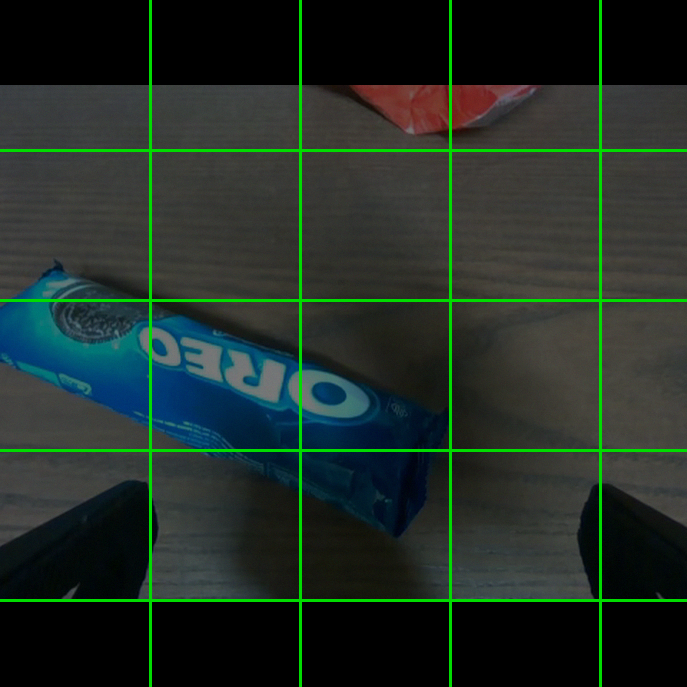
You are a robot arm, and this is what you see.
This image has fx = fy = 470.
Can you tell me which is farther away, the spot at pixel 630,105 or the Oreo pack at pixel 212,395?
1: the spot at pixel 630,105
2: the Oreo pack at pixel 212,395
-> 1
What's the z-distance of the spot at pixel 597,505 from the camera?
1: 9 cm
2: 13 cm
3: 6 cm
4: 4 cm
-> 1
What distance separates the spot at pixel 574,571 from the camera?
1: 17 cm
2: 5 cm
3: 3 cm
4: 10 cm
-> 1
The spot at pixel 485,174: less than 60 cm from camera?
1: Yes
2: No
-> 1
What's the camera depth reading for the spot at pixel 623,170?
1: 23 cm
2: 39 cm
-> 1
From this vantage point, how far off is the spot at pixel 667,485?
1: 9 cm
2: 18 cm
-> 2
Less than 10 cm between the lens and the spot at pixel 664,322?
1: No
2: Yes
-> 1
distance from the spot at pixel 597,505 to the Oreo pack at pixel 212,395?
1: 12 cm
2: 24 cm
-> 1
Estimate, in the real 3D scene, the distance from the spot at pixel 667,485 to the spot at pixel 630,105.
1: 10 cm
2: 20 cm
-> 2
